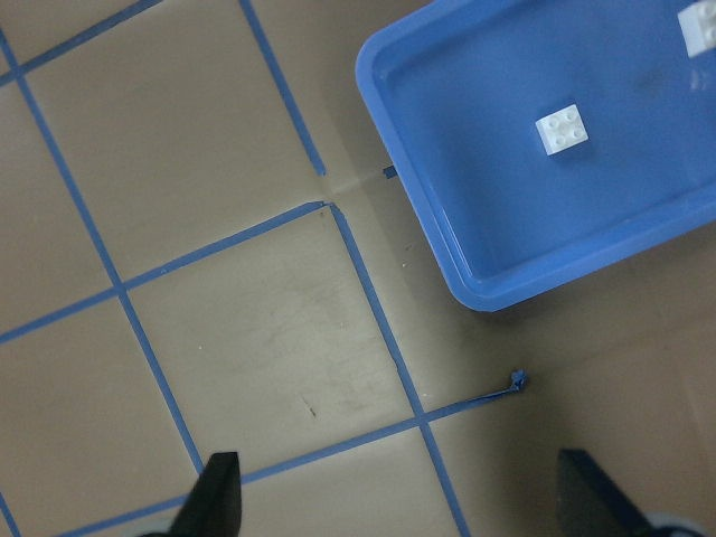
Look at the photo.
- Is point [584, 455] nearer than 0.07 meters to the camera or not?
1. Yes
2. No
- 2
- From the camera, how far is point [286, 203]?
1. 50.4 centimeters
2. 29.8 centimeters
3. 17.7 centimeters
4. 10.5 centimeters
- 1
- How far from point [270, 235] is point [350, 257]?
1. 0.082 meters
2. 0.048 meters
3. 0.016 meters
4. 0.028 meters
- 1
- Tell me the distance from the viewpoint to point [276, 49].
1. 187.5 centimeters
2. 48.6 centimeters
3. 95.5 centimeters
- 2
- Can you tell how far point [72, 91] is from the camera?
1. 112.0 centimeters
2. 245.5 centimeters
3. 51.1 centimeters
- 3
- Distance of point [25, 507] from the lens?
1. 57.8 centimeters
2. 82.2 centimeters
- 1
